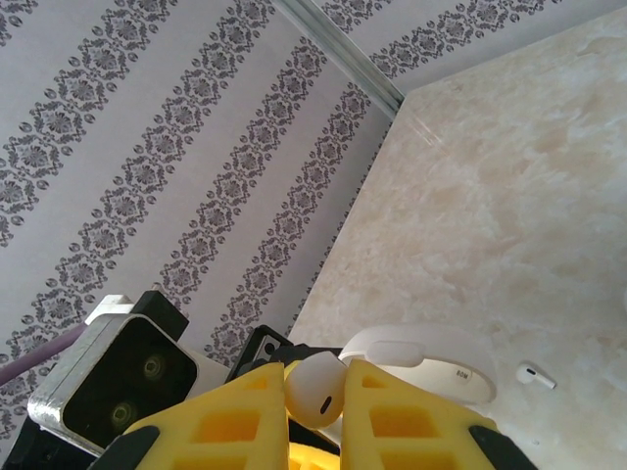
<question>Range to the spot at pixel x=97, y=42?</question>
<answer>About 0.580 meters</answer>
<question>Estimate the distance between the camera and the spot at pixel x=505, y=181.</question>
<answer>About 0.487 meters</answer>
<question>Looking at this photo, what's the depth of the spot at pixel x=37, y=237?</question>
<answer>About 0.554 meters</answer>
